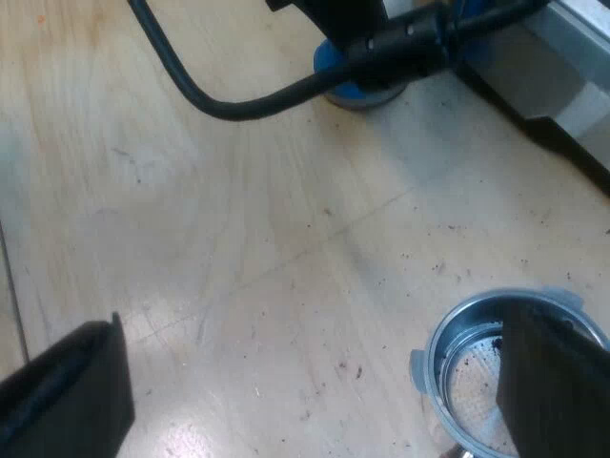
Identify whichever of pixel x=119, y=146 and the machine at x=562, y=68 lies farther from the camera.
pixel x=119, y=146
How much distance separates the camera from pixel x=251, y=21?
13.5 inches
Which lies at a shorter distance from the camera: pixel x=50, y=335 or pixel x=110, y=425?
pixel x=110, y=425
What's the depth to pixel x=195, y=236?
10.7 inches
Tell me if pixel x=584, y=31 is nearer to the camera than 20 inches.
yes
